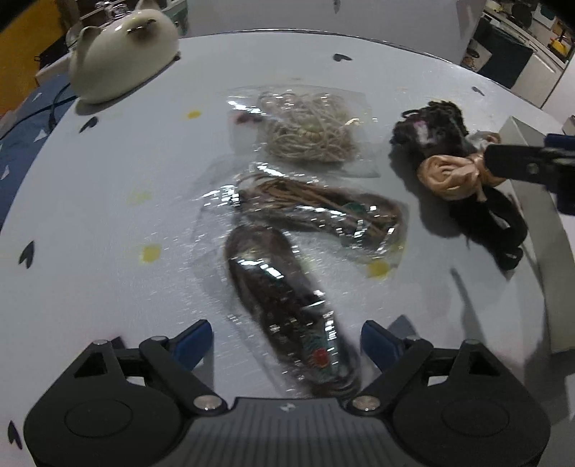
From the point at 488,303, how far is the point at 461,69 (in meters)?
0.483

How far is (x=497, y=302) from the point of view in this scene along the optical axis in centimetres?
17.1

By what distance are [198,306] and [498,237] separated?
0.242 meters

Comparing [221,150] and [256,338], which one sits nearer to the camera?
[256,338]

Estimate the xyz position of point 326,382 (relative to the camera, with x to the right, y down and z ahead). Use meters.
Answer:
(0.024, 0.073, 0.149)

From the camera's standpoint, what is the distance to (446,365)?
8.0 centimetres

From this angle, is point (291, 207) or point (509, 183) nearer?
point (291, 207)

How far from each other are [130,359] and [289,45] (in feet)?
1.444

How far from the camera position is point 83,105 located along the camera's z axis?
0.853ft

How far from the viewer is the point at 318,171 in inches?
8.20

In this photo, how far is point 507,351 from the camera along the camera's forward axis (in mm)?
155

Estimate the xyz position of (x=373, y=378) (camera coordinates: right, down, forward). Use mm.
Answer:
(55, 74, 152)

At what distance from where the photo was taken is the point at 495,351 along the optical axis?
0.156 meters

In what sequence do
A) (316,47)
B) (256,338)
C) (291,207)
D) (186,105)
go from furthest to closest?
1. (316,47)
2. (186,105)
3. (291,207)
4. (256,338)

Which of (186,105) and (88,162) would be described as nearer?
(88,162)

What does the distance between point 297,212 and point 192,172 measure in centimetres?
9.9

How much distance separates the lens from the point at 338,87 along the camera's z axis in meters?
0.263

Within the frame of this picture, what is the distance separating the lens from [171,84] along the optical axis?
10.40 inches

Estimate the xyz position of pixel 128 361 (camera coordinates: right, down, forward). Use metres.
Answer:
(-0.058, 0.036, 0.081)

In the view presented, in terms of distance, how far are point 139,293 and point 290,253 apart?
0.109 metres

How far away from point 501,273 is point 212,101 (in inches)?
13.17

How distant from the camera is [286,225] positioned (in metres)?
0.184

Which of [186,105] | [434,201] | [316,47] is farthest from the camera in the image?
[316,47]
